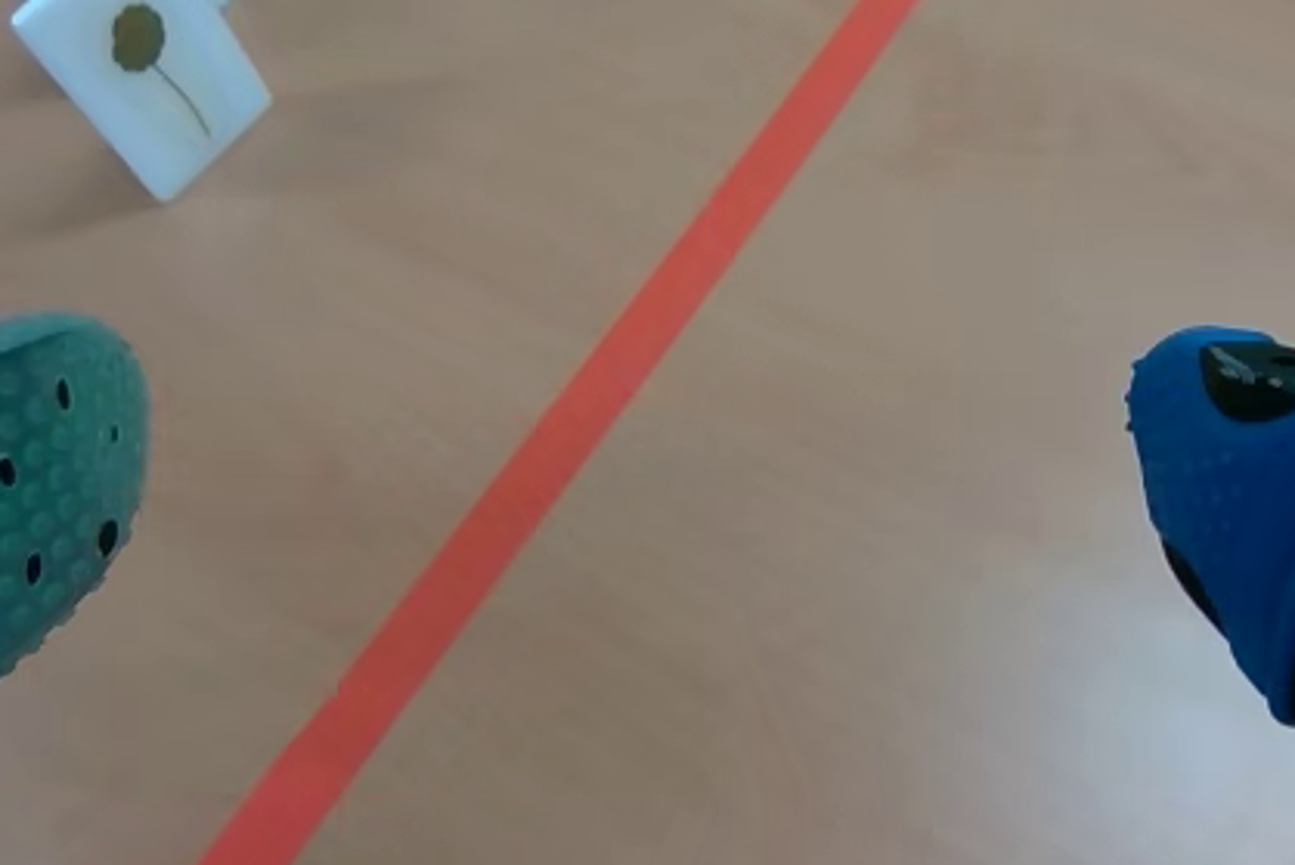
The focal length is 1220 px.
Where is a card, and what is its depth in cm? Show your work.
Pixel: (125, 29)
Edges: (85, 111), (210, 4)
Size in pixels = √((210 − 85)² + (111 − 4)²) = 165 px
True size ≈ 5.7 cm
Depth = focal length × true size ÷ size in pixels = 1220 × 5.7 ÷ 165 = 42.1 cm
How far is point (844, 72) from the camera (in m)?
0.44
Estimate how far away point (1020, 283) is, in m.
0.38
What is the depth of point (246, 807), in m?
0.31
